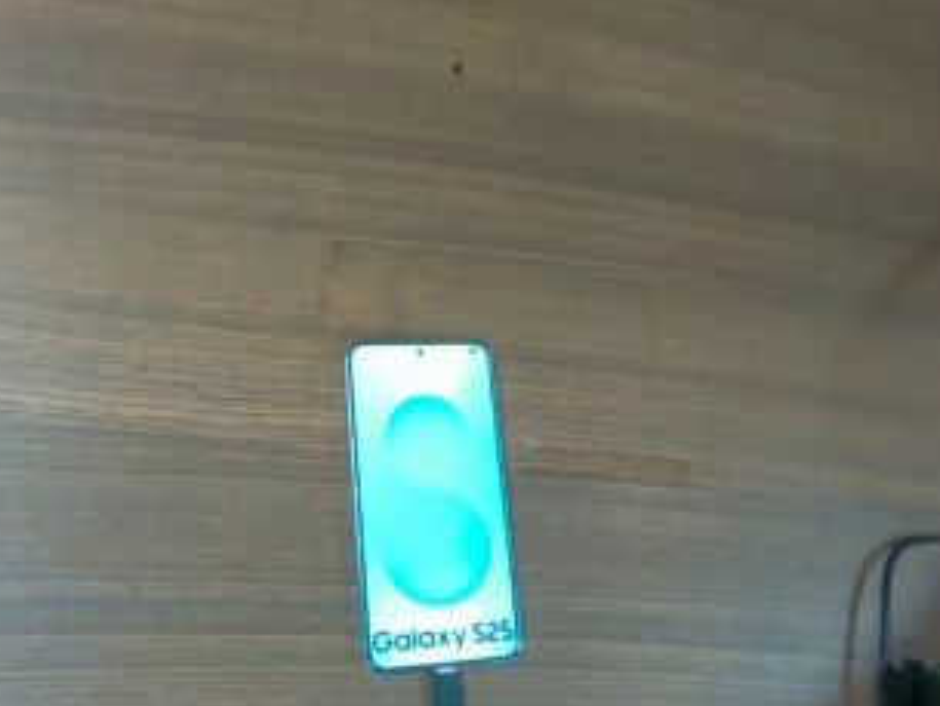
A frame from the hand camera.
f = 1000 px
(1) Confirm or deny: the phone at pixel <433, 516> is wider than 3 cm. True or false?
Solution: true
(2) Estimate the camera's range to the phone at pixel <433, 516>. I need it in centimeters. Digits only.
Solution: 45.0
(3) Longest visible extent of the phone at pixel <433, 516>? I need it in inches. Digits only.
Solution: 5.7
